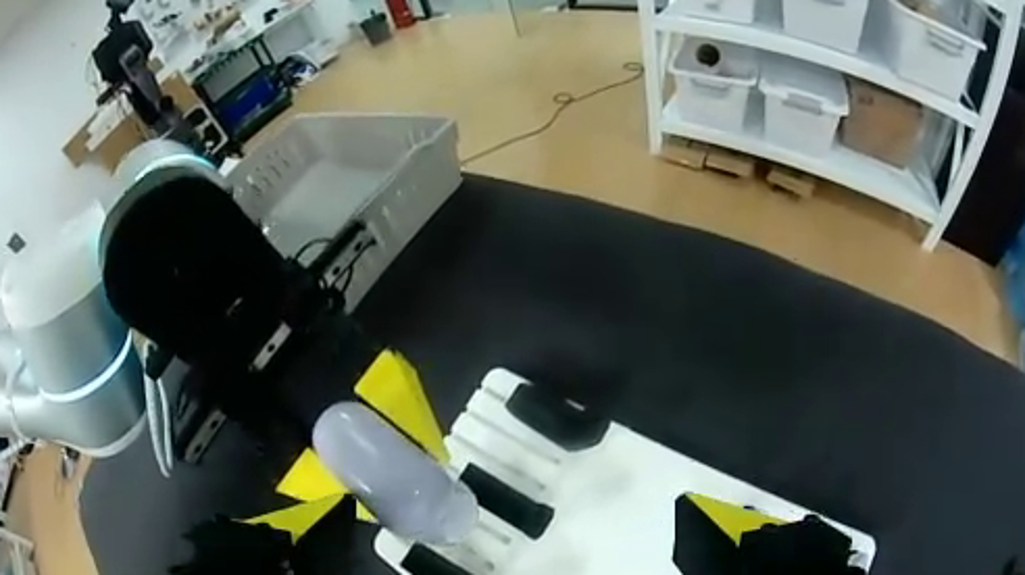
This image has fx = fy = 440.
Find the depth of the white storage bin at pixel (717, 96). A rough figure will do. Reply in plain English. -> Depth: 121 cm.
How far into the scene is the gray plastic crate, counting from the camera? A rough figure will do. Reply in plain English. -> About 54 cm from the camera.
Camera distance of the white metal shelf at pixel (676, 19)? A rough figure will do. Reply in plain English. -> Maybe 103 cm.
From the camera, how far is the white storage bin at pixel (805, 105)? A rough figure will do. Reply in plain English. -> 103 cm.
